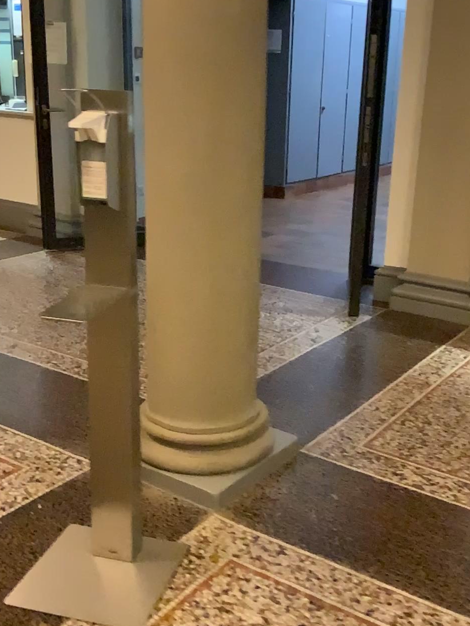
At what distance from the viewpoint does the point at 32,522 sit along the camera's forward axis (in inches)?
101

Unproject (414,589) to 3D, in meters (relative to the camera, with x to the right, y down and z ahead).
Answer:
(0.51, 0.78, 2.27)

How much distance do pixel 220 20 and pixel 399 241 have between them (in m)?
2.68

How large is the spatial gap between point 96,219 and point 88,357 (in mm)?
400

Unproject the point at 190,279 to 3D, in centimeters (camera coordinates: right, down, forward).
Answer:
(-15, -11, 261)

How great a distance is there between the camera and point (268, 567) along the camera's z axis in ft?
7.74

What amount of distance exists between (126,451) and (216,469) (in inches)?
21.5

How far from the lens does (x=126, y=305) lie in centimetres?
213

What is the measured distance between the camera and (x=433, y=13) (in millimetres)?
4331

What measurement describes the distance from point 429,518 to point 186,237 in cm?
121

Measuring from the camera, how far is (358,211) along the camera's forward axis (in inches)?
190

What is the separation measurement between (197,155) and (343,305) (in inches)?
96.1

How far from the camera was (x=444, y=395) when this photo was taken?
3.58 metres

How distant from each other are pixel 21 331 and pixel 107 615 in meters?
2.40

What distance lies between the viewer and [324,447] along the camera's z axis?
10.1 ft

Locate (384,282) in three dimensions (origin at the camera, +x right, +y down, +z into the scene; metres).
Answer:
(0.92, -0.19, 4.90)

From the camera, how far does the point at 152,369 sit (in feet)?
8.99

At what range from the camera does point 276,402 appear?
3485mm
